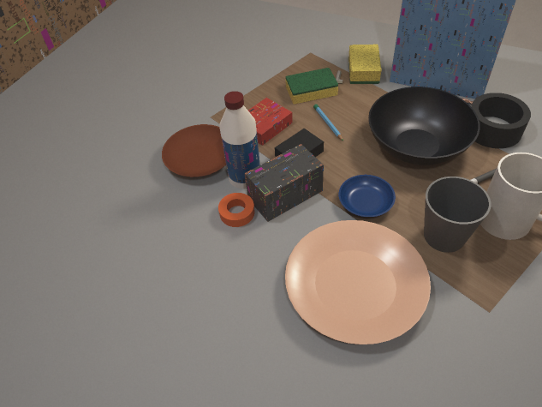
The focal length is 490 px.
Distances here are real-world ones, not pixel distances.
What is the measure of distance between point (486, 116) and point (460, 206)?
28.2 cm

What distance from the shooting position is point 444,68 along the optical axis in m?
0.98

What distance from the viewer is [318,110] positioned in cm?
100.1

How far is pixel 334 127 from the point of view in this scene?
96.4 centimetres

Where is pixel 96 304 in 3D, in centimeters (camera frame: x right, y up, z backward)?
(-27.0, -15.6, -75.4)

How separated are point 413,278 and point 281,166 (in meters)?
0.27

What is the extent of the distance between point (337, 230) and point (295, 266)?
3.80 inches

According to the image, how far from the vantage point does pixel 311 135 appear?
3.037 ft

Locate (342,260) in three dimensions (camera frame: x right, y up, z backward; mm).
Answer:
(111, -89, -777)

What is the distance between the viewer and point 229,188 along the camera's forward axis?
35.04 inches

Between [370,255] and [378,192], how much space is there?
0.13 metres

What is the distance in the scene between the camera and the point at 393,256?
76.9cm

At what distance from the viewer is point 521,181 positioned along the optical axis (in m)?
0.79

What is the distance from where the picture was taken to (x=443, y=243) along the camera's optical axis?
2.490 ft

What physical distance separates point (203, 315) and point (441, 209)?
0.41m

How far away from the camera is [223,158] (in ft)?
3.06

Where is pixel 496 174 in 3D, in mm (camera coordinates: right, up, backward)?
(333, 43, -741)

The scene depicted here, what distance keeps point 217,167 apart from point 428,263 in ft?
1.32
